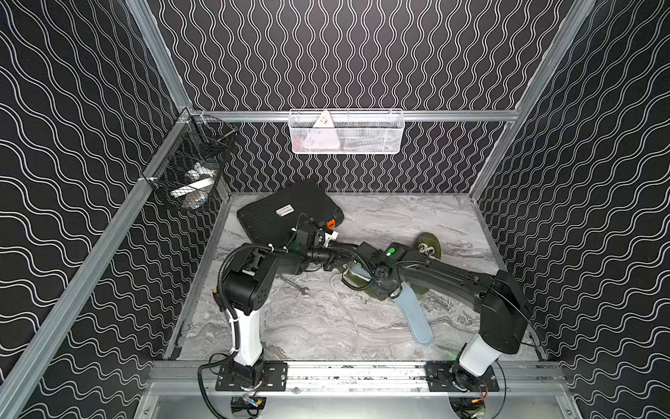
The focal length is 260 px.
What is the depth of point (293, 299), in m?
0.912
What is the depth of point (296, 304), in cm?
89.9
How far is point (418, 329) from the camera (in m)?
0.840
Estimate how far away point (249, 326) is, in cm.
57.8
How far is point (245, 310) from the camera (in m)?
0.536
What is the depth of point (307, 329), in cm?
85.4
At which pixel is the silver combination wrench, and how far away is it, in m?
(303, 289), 0.931 m
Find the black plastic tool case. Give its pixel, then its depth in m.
(274, 218), 1.058 m
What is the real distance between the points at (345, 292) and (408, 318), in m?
0.226
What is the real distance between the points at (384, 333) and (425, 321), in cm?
14.3
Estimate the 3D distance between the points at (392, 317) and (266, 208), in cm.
64.2
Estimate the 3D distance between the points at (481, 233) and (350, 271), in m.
0.600
